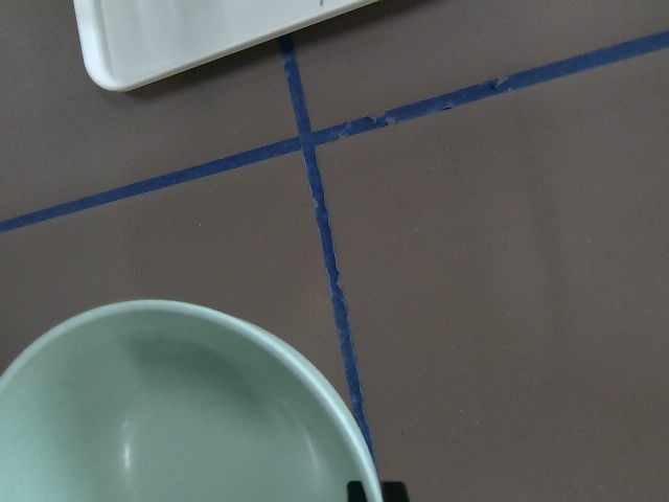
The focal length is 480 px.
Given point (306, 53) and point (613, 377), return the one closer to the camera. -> point (613, 377)
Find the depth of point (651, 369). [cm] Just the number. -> 28.7
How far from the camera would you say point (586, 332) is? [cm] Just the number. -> 29.6
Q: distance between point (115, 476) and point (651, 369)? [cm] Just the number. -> 29.2
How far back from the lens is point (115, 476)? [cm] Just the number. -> 19.4
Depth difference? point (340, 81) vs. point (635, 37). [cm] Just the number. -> 5.5
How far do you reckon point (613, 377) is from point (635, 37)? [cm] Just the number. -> 20.3
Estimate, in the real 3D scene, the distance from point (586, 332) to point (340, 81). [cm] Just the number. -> 23.0
